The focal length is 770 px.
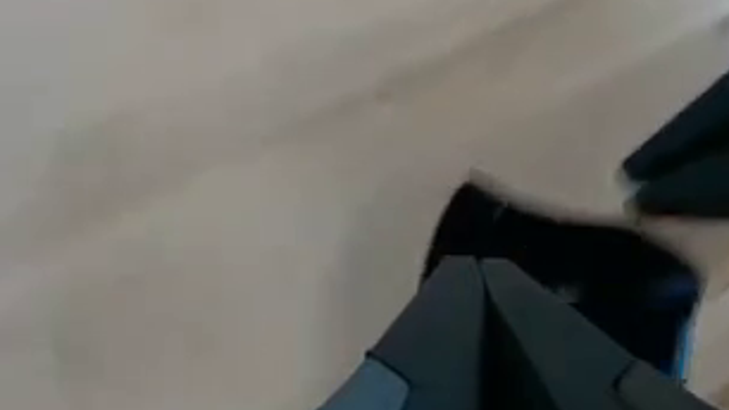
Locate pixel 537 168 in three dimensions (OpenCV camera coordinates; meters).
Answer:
(0.057, -0.012, 0.250)

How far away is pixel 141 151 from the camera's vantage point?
211mm

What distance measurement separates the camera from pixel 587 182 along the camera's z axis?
10.10 inches

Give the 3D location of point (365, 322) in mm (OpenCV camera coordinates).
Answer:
(1, 34, 227)

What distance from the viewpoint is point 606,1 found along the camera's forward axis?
0.875 feet

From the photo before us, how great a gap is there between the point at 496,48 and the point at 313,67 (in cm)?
6.3

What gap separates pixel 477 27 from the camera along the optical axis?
0.248 metres

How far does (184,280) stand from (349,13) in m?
0.092

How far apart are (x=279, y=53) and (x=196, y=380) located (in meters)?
0.094

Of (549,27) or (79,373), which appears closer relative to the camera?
(79,373)

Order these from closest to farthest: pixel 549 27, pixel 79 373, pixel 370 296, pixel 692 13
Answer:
pixel 79 373 → pixel 370 296 → pixel 549 27 → pixel 692 13

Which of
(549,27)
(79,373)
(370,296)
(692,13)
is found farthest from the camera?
(692,13)

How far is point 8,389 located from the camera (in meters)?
0.196

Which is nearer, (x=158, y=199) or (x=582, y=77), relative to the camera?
(x=158, y=199)

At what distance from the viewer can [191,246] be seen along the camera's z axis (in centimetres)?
21.3

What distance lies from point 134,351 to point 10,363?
0.094 feet

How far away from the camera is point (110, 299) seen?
0.673 ft

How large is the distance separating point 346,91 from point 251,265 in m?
0.059

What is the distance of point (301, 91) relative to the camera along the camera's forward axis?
0.227 meters

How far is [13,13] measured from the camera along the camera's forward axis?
0.204m

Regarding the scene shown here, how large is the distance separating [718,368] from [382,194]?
138 millimetres

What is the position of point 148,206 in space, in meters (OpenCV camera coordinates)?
(-0.057, 0.000, 0.210)
